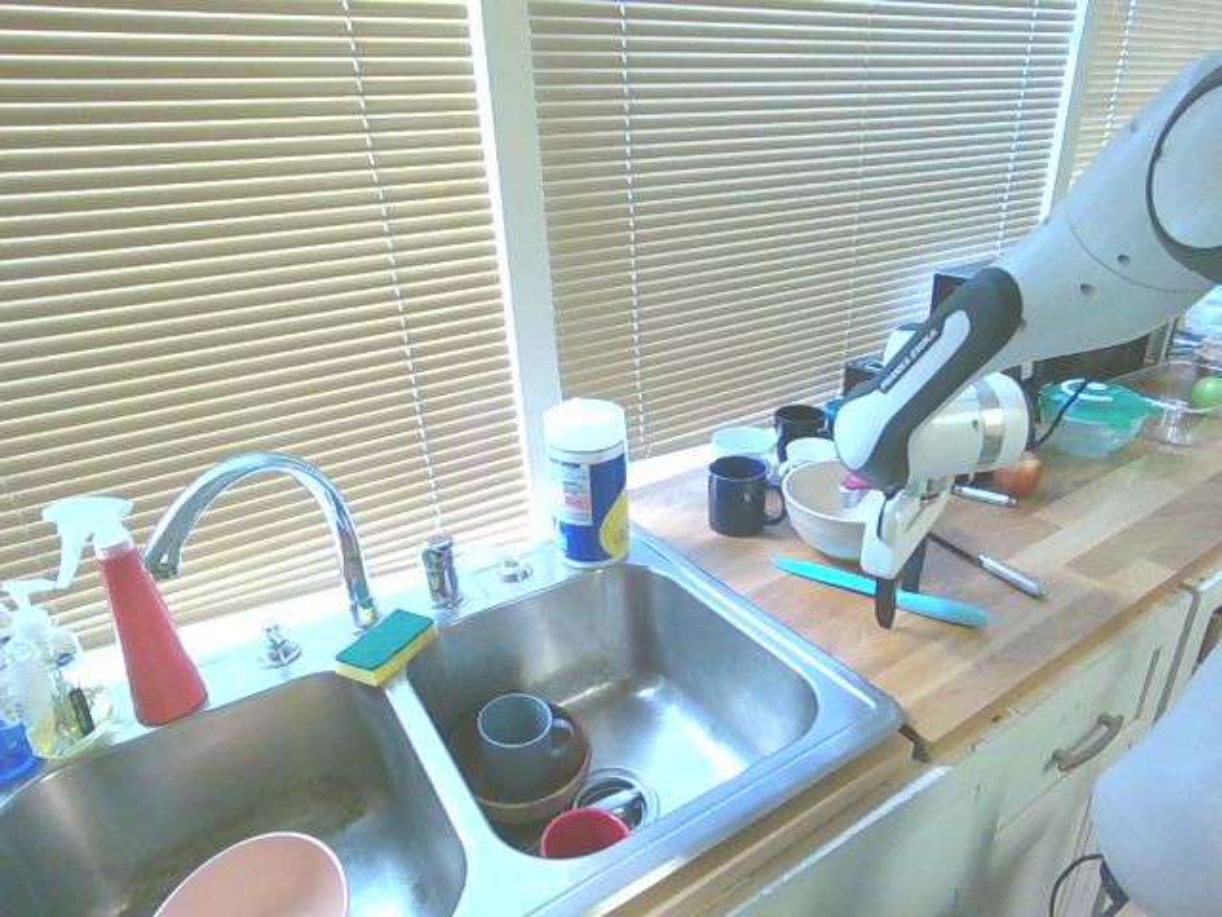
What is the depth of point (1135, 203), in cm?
44.6
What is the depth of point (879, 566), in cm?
79.5
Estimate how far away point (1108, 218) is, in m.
0.463
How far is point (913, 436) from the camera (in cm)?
65.5
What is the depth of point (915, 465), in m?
0.682
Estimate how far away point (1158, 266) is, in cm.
45.9
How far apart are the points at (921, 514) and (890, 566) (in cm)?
9.1
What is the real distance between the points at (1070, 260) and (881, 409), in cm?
19.4
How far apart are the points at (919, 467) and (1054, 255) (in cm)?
22.9
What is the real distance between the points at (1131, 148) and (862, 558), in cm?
46.4
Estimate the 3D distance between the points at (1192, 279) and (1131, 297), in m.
0.032
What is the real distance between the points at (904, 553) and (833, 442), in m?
0.180
